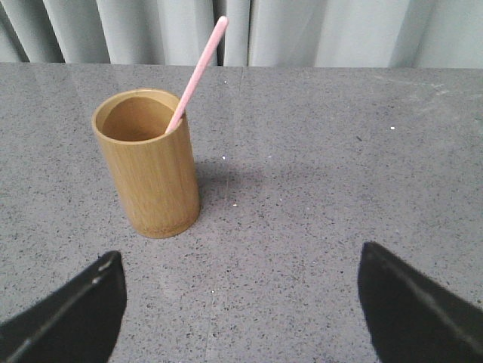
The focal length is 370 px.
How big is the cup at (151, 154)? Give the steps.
True span ≈ 14.7 cm
Opposite edges: (127, 90), (180, 231)
Span in pixels = sqrt((180 - 127)^2 + (231 - 90)^2) = 151 px
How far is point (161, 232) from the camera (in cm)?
37.5
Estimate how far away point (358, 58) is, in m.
0.634
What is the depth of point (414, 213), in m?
0.402
